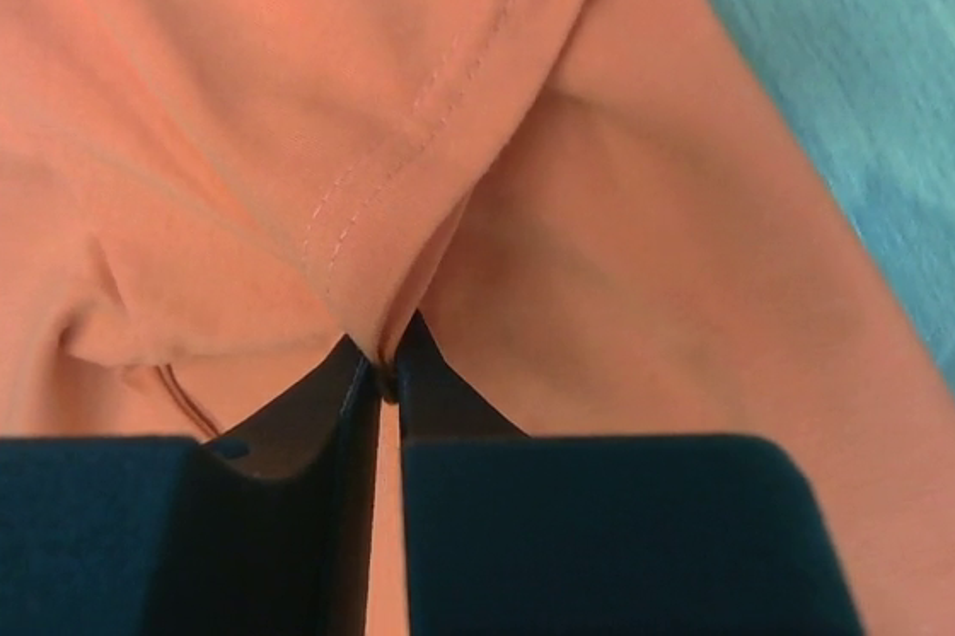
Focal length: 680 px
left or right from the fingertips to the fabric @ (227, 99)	left
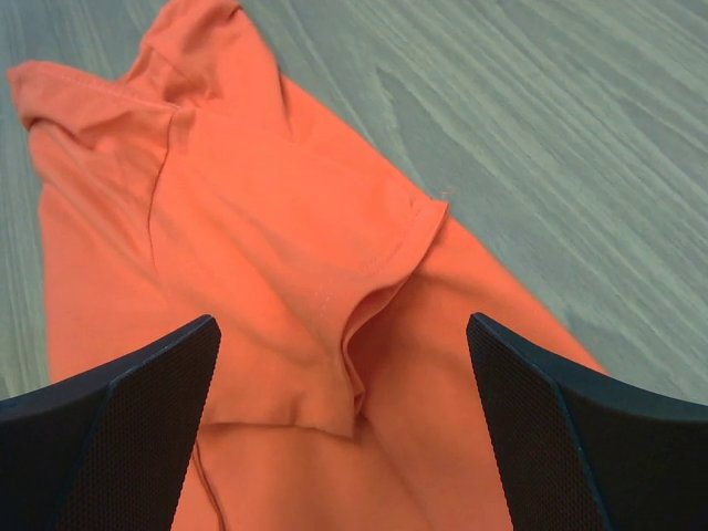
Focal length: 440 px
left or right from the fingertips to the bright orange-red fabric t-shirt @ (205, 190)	left
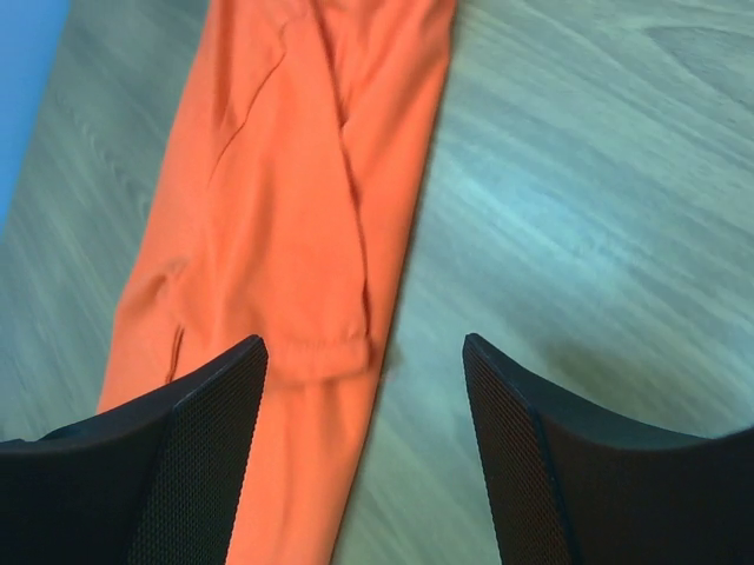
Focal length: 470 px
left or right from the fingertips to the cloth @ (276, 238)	left
